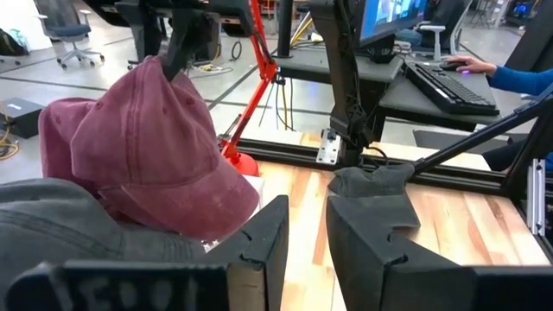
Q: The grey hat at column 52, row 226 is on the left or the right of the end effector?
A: left
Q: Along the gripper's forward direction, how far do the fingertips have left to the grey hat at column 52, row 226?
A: 8.9 cm
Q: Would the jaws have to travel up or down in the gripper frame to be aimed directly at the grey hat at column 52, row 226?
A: down
